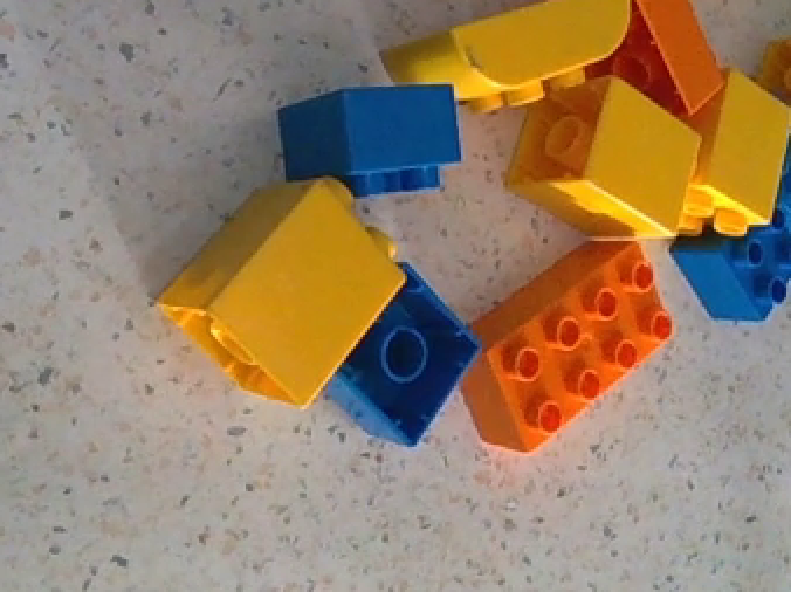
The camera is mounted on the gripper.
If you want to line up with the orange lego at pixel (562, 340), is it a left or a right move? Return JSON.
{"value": "right"}

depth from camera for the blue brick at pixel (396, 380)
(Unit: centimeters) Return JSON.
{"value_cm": 21.7}

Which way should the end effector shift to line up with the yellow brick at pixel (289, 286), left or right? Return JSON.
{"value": "left"}

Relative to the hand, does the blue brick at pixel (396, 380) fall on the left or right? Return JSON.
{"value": "right"}

